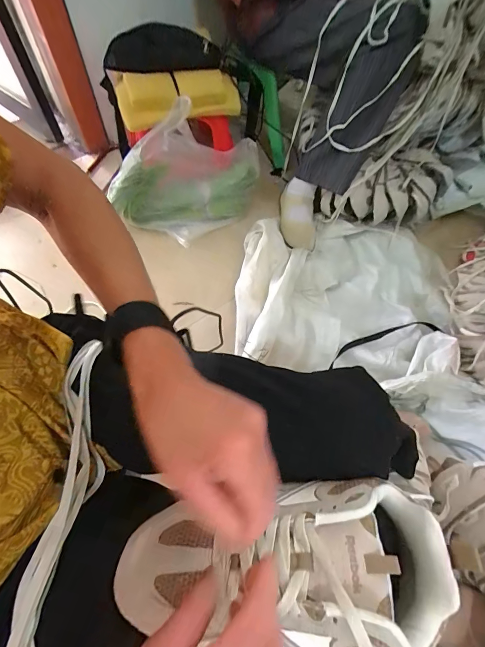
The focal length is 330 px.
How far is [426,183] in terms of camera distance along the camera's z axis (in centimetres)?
85.1

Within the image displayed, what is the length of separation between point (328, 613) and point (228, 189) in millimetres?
921

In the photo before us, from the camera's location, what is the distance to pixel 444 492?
0.565 m

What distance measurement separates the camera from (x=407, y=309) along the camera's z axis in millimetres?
807

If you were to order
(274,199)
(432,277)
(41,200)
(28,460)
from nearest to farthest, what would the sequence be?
(41,200) < (28,460) < (432,277) < (274,199)

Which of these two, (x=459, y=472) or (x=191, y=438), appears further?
(x=459, y=472)

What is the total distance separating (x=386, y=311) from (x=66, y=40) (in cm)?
111.8

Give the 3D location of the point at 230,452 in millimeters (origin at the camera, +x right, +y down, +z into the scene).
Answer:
(-7, 72, 186)

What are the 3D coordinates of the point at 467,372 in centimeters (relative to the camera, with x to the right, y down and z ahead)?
(46.4, 10.1, 68.8)

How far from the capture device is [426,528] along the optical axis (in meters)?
0.265

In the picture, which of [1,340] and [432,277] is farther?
[432,277]

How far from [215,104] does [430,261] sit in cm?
69.2

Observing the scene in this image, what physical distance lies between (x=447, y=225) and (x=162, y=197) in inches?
32.93

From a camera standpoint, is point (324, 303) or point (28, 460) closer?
point (28, 460)

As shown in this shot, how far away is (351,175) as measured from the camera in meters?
0.864

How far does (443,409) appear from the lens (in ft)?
2.236

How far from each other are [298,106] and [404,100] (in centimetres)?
77.6

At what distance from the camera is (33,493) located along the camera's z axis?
0.890 ft

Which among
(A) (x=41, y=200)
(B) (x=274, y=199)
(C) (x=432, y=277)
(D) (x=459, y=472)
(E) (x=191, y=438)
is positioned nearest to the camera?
(E) (x=191, y=438)

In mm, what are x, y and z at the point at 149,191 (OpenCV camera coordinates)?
(-247, -348, 881)

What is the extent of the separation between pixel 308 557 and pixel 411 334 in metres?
0.630

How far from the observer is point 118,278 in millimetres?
249

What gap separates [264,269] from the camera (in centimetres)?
77.1
